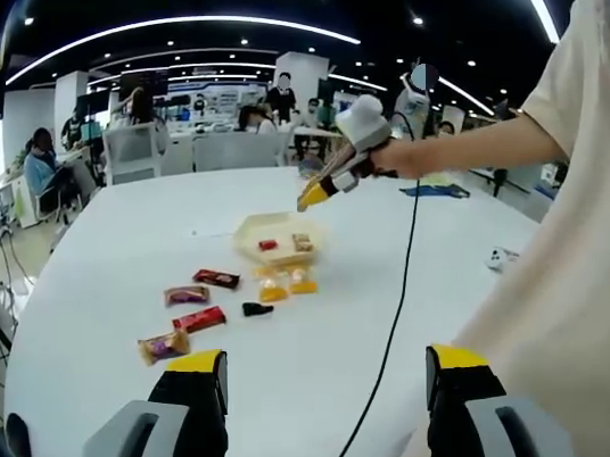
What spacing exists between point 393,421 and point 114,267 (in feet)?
1.952

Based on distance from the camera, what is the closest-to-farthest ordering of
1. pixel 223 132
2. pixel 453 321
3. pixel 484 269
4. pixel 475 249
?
pixel 453 321, pixel 484 269, pixel 475 249, pixel 223 132

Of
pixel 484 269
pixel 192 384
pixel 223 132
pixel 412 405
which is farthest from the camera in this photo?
pixel 223 132

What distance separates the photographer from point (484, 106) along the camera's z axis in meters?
4.006

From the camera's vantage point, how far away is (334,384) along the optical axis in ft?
0.881

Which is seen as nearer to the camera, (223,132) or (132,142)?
(132,142)

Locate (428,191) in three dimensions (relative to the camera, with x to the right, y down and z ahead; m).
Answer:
(0.634, -0.197, 1.123)

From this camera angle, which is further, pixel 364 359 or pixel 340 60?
pixel 340 60

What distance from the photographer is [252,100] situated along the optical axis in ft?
17.932

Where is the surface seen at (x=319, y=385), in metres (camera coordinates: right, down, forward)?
(0.016, 0.205, 0.267)

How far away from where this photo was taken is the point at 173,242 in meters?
0.524

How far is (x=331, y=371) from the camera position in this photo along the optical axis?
287mm

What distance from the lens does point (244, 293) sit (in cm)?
40.9

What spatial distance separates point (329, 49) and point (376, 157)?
5594mm

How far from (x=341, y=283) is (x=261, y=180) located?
0.666 m

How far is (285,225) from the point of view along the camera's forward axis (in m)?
0.629

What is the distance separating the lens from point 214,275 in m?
0.425

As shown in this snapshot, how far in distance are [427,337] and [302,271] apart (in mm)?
263

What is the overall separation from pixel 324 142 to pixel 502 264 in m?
3.689

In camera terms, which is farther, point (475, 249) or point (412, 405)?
point (475, 249)

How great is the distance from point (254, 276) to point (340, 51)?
18.688 ft

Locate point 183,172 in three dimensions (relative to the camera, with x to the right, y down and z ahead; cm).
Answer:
(-137.6, -64.3, 244.2)

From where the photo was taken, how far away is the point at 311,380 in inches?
10.78
